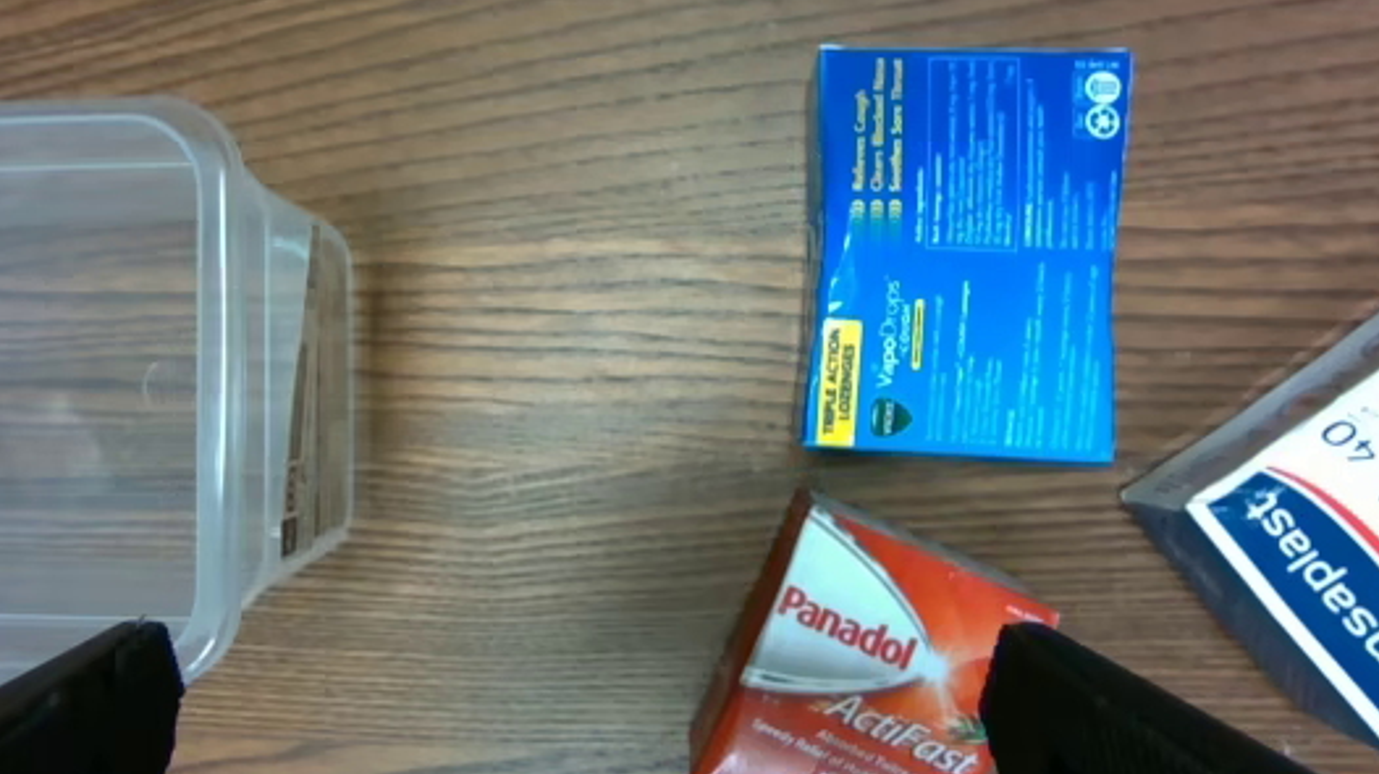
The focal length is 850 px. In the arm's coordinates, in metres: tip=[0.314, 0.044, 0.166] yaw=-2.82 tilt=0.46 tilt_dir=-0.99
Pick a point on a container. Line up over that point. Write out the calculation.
Container: pixel (43, 305)
Going straight down, the gripper lands at: (640, 478)
Offset right in the picture ≈ -0.214 m
Offset up in the picture ≈ 0.056 m
Picture right, in the arm's axes = (cos(yaw), sin(yaw)) = (cos(-2.82), sin(-2.82)) = (-0.949, -0.316)
Picture up, in the arm's axes = (-sin(yaw), cos(yaw)) = (0.316, -0.949)
Move = offset right × picture right + offset up × picture up = -0.214 × (-0.949, -0.316) + 0.056 × (0.316, -0.949) = (0.221, 0.014) m
New position = tip + move = (0.314, 0.044) + (0.221, 0.014) = (0.535, 0.058) m
Length of the move = √(0.221² + 0.014²) = 0.221 m
Lined up before the move (within 0.02 m)? 0.221 ≥ 0.02, so no
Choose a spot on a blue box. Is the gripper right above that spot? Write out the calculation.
Blue box: pixel (971, 137)
Going straight down, the gripper lands at: (640, 478)
Offset right in the picture ≈ 0.090 m
Offset up in the picture ≈ 0.097 m
Picture right, in the arm's axes = (cos(yaw), sin(yaw)) = (cos(-2.82), sin(-2.82)) = (-0.949, -0.316)
Picture up, in the arm's axes = (-sin(yaw), cos(yaw)) = (0.316, -0.949)
Move = offset right × picture right + offset up × picture up = 0.090 × (-0.949, -0.316) + 0.097 × (0.316, -0.949) = (-0.055, -0.120) m
New position = tip + move = (0.314, 0.044) + (-0.055, -0.120) = (0.259, -0.076) m
Length of the move = √((-0.055)² + (-0.120)²) = 0.132 m
Lined up (within 0.02 m)? 0.132 ≥ 0.02, so no
